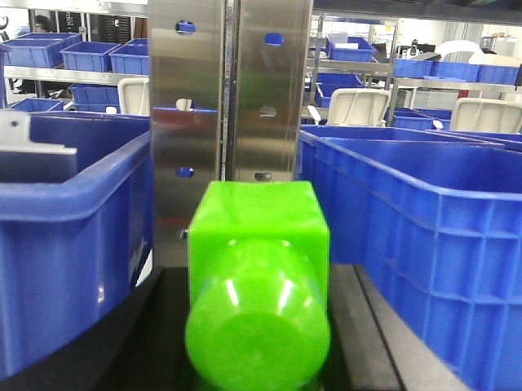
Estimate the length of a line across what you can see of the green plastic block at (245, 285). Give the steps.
Physical size ≈ 3.1 cm
Endpoints: (189, 285), (328, 285)
Apparent size = 328 - 189 = 139 px
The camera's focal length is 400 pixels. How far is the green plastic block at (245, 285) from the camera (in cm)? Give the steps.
Distance = focal length × physical size / apparent size = 400 × 3.1 / 139 = 8.9 cm
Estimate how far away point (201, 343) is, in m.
0.077
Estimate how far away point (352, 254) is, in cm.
44.4
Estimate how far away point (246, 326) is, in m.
0.075
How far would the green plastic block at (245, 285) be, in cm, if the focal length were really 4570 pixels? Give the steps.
Distance = focal length × physical size / apparent size = 4570 × 3.1 / 139 = 101.9 cm
